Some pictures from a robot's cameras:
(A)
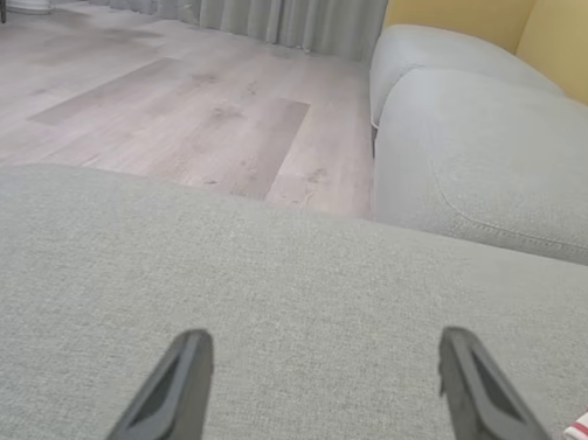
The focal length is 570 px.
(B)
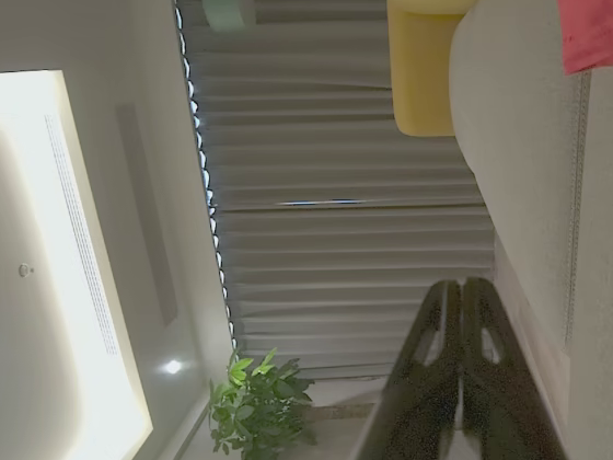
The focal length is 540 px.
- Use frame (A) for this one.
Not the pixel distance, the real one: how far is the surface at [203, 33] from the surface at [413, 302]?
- 11.5 feet
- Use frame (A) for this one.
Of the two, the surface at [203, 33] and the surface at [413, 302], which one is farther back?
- the surface at [203, 33]
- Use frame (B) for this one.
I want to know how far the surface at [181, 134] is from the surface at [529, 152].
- 12.0 feet
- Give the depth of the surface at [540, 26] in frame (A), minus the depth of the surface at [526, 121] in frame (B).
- 6.0 feet
